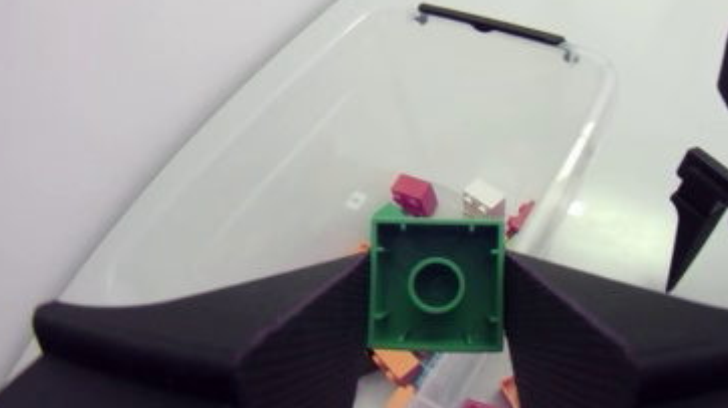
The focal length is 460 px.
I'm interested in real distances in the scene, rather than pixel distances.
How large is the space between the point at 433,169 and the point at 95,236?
42.7 cm

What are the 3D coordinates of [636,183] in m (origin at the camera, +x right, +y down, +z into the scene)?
(0.249, -0.013, 0.366)

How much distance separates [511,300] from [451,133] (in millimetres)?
290

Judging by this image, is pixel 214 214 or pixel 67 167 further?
pixel 67 167

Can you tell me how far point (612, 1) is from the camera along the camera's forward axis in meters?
0.519

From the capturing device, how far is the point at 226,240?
287 mm

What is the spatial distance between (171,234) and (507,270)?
0.711ft

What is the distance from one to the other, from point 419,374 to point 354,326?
240 millimetres

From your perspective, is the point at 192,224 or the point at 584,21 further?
the point at 584,21

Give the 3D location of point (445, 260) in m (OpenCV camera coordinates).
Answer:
(0.018, 0.013, 0.102)

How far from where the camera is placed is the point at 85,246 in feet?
1.653

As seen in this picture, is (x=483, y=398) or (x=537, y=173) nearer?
(x=483, y=398)

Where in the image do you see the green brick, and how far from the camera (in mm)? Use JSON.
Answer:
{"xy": [437, 282], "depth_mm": 103}

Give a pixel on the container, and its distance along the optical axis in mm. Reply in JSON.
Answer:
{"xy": [519, 115], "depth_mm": 304}

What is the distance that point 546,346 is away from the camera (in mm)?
70

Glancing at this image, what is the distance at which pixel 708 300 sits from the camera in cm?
28.6

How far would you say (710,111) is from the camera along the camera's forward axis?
1.245 ft

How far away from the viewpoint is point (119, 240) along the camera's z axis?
49.8 cm

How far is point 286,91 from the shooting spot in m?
0.283
